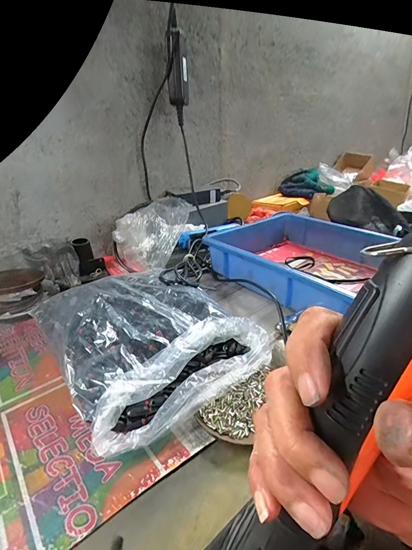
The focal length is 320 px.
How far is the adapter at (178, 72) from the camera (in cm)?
61.5
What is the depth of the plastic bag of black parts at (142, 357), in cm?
43.3
